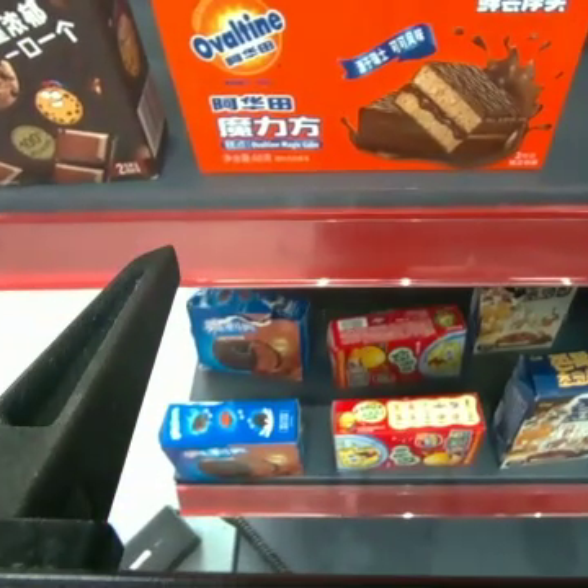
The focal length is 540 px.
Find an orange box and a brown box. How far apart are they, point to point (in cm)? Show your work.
Orange box: at (376, 82), depth ~ 22.8 cm
Brown box: at (15, 82), depth ~ 22.4 cm
Offset in the image plane ~ 15.4 cm
Depth offset = 22.8 - 22.4 = 0.4 cm
Straight-line distance = sqrt(offset in the image plane**2 + depth offset**2) = sqrt(15.4**2 + 0.4**2) = 15.4 cm
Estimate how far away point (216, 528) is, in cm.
100.9
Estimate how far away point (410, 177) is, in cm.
25.8
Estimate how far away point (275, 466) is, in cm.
54.3
